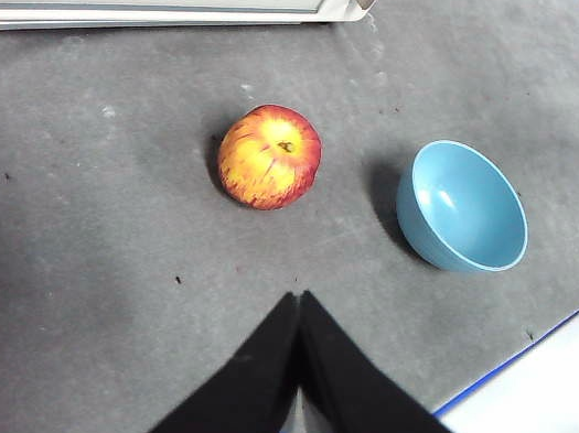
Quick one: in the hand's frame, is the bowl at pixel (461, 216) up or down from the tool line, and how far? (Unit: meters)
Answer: down 0.127 meters
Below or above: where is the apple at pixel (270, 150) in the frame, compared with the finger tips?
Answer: above
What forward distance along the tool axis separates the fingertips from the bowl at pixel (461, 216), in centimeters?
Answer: ~33.6 centimeters
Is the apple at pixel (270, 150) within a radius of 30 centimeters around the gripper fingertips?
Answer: yes
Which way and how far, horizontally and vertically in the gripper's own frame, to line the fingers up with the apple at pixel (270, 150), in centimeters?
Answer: left 2.1 centimeters and down 2.8 centimeters
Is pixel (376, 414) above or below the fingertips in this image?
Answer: below
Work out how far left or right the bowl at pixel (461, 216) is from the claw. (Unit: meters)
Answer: right 0.155 meters
